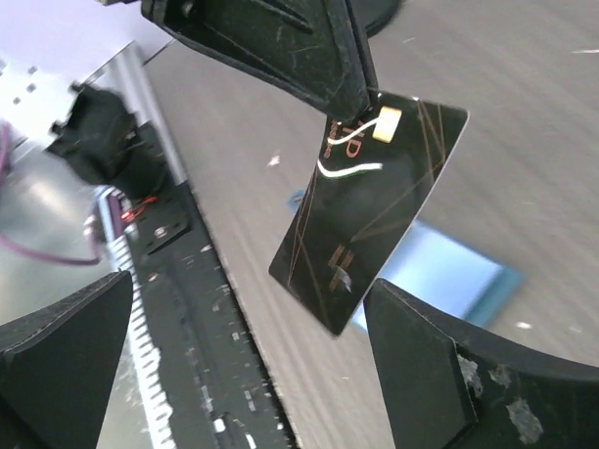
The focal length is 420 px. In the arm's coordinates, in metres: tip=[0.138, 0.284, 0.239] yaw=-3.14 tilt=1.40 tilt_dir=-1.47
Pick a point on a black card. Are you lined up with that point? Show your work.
Black card: at (378, 170)
Going straight down, the gripper lands at: (384, 381)
Error right in the picture ≈ 0.051 m
Error up in the picture ≈ 0.036 m
Picture right, in the arm's axes = (cos(yaw), sin(yaw)) = (cos(-3.14), sin(-3.14)) = (-1.000, -0.002)
Picture up, in the arm's axes = (-sin(yaw), cos(yaw)) = (0.002, -1.000)
Move = error right * picture right + error up * picture up = 0.051 * (-1.000, -0.002) + 0.036 * (0.002, -1.000) = (-0.051, -0.036) m
Target = tip + move = (0.138, 0.284) + (-0.051, -0.036) = (0.087, 0.248) m
Length of the move = sqrt((-0.051)^2 + (-0.036)^2) = 0.062 m
Lined up (within 0.02 m)? 0.062 >= 0.02, so no
